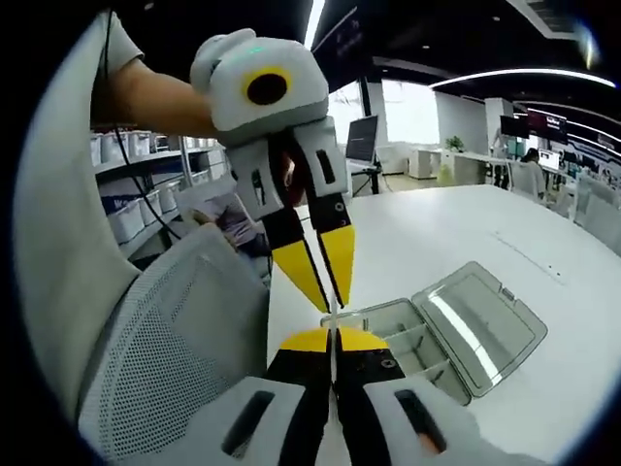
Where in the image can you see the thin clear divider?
(333, 314)

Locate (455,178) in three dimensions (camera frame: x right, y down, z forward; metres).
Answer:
(2.427, -1.086, 3.189)

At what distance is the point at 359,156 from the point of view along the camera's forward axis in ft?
3.107

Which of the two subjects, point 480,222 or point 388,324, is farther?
point 480,222

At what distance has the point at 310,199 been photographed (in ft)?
0.424

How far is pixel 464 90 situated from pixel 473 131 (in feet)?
3.865

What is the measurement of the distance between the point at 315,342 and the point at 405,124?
512.0 centimetres

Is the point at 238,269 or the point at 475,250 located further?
the point at 475,250

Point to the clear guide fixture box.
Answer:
[408,340]

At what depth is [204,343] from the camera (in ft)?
0.638

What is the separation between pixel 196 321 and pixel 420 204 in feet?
2.465

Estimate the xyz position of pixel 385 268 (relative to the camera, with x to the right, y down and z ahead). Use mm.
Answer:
(116, 64, 387)

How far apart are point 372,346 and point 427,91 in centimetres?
563.6

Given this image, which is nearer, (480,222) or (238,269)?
(238,269)

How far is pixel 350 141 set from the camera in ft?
3.405

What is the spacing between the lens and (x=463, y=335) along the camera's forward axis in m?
0.176

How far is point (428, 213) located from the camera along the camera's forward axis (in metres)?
0.615

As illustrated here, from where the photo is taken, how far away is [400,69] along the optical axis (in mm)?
3360

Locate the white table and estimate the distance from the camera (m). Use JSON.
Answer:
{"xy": [456, 243], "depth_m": 0.429}

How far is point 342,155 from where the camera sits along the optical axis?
131mm
